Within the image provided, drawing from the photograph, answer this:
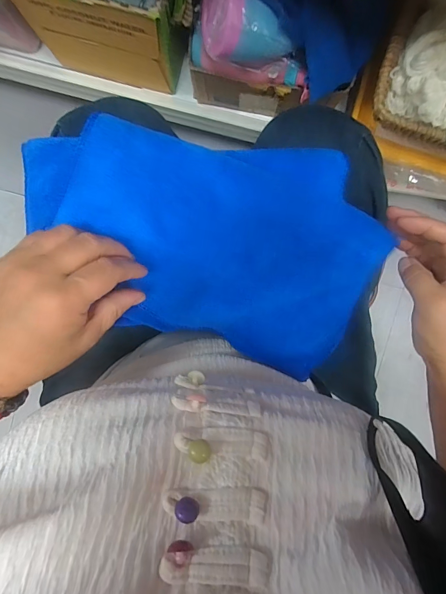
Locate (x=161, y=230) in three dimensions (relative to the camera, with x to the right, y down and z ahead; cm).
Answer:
(-5.5, -5.9, 30.1)

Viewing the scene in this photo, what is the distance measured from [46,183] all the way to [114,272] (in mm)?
136

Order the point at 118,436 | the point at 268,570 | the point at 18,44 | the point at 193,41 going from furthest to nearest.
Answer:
the point at 18,44
the point at 193,41
the point at 118,436
the point at 268,570

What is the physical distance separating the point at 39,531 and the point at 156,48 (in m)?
0.512

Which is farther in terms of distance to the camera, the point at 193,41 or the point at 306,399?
the point at 193,41

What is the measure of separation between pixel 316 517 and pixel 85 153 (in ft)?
0.941

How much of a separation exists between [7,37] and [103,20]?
209mm

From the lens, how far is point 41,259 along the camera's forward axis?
23.2 cm

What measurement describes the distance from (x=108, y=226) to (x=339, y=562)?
0.274 m

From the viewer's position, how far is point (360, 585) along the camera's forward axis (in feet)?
0.450

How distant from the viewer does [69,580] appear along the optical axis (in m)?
0.152

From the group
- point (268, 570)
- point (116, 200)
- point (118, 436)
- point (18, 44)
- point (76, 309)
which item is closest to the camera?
point (268, 570)

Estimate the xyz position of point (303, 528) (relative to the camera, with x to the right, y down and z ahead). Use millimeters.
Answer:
(40, 116, 170)

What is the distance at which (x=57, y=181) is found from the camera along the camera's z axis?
1.010ft

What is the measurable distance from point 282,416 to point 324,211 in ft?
0.595

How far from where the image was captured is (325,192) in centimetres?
29.7

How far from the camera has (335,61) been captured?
0.404 m

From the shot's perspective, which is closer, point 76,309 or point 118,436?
point 118,436

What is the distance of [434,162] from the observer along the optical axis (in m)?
0.505

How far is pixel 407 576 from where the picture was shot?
140 millimetres

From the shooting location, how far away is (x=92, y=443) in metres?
0.190

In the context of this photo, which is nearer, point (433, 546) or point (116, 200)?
point (433, 546)

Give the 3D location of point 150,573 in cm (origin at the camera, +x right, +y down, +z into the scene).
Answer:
(-3.3, 12.5, 15.4)
